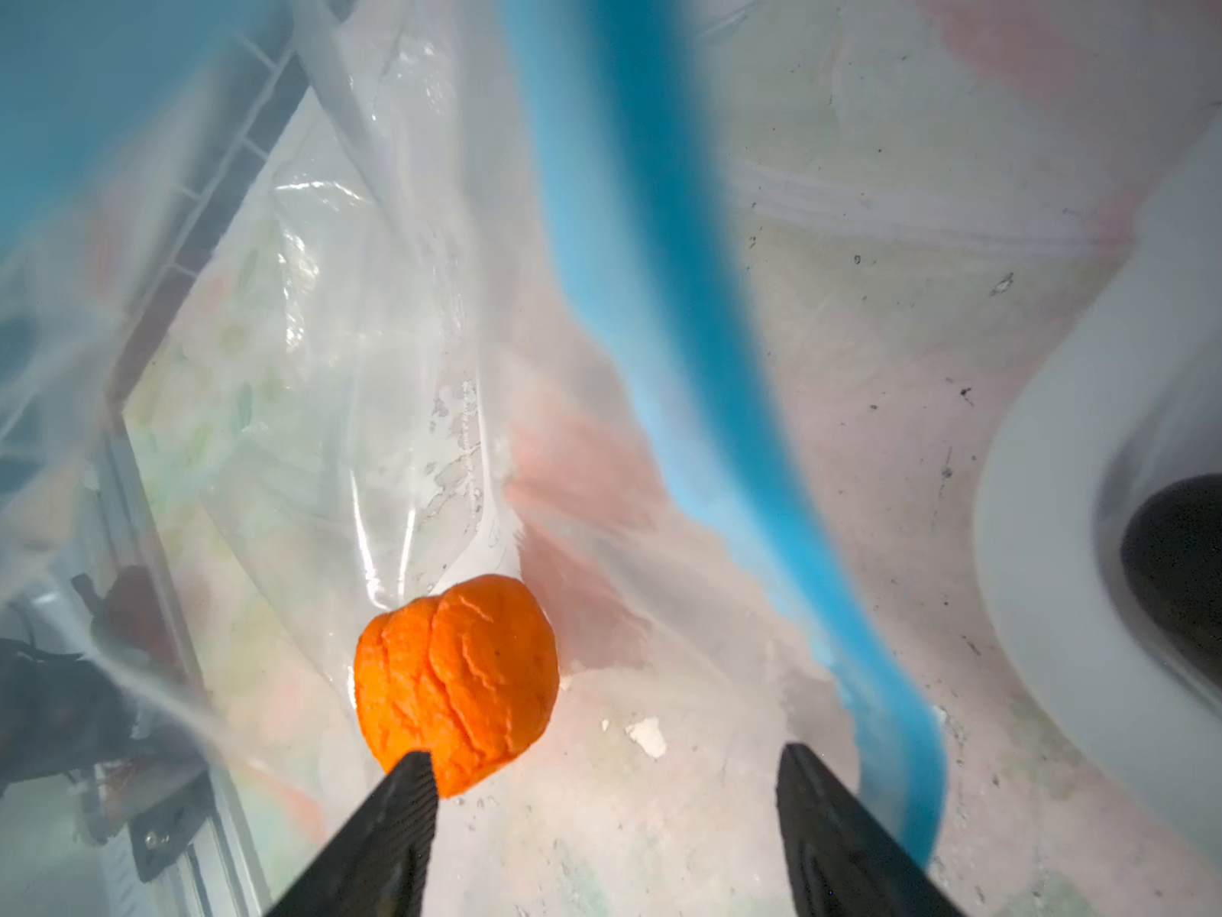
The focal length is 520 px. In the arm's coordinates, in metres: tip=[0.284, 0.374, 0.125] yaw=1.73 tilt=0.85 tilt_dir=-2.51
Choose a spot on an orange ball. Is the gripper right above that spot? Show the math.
Orange ball: at (456, 657)
Where the gripper would land: (731, 700)
Offset right in the image ≈ -0.066 m
Offset up in the image ≈ 0.017 m
Image right, in the arm's axes = (cos(yaw), sin(yaw)) = (cos(1.73), sin(1.73)) = (-0.159, 0.987)
Image up, in the arm's axes = (-sin(yaw), cos(yaw)) = (-0.987, -0.159)
Move = offset right × image right + offset up × image up = -0.066 × (-0.159, 0.987) + 0.017 × (-0.987, -0.159) = (-0.006, -0.068) m
Target = tip + move = (0.284, 0.374) + (-0.006, -0.068) = (0.278, 0.306) m
Distance to move = √((-0.006)² + (-0.068)²) = 0.068 m
Lined up (within 0.02 m)? 0.068 ≥ 0.02, so no
